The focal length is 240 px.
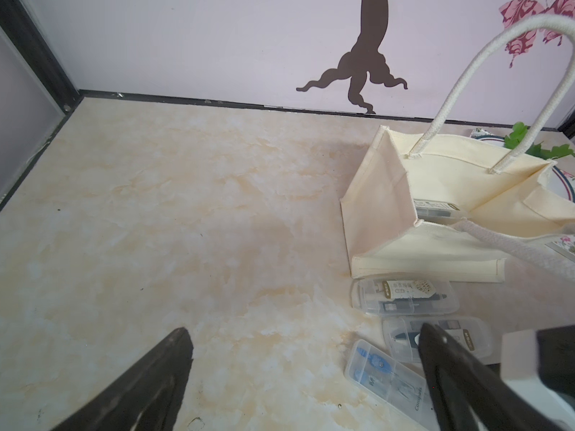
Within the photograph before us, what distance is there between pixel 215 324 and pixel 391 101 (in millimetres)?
559

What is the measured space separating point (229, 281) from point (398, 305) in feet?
0.71

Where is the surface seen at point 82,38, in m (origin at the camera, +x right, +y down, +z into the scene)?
(-0.354, -0.289, 0.431)

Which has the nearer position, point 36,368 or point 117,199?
point 36,368

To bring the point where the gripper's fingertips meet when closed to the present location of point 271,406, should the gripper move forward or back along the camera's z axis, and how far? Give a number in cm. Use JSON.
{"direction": "forward", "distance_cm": 15.6}

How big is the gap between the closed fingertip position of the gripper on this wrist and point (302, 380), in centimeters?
20.7

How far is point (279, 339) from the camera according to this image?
284mm

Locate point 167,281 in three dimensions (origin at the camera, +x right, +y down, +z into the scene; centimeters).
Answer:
(-14.6, 7.5, 31.0)

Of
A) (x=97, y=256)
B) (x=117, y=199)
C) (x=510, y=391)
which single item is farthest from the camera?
(x=117, y=199)

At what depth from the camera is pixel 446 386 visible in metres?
0.08

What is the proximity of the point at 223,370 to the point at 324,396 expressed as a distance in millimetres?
110

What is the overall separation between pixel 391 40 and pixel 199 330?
0.57m

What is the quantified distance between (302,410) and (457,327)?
209mm

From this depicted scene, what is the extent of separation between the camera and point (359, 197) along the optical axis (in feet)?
1.06

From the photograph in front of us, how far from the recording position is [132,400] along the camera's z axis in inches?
2.82

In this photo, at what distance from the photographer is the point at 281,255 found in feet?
1.11

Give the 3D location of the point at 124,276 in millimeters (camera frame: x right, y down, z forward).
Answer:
(-197, 69, 310)

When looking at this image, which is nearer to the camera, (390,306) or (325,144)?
(390,306)

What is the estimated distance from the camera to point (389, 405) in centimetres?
25.8

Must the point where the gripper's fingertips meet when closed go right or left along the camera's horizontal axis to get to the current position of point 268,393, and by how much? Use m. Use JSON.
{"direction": "left", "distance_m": 0.025}

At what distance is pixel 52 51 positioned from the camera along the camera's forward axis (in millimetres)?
448

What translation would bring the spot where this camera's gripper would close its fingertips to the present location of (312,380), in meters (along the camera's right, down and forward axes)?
(0.022, 0.120, 0.169)

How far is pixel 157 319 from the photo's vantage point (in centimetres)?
28.8

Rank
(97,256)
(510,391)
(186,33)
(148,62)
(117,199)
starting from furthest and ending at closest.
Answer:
(148,62) > (186,33) > (117,199) > (97,256) > (510,391)

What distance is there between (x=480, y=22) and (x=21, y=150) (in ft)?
2.82

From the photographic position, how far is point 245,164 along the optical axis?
1.374 feet

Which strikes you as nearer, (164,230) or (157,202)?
(164,230)
